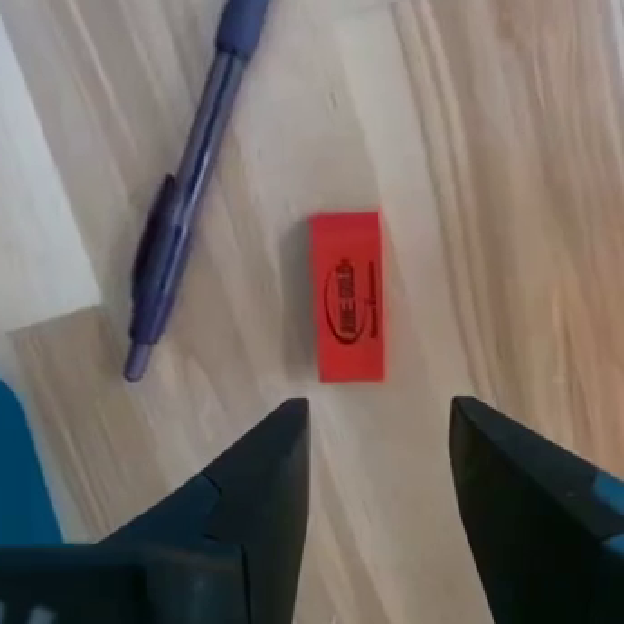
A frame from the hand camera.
- Asked to hand over the right-hand one of the two as seen in the picture, which would you give, the blue pen seen at 165,245 or the red eraser seen at 346,232?
= the red eraser
- If this photo were printed on thin paper and held up to a light, would the blue pen seen at 165,245 look to the right or left of the red eraser seen at 346,232 when seen from the back?
= right
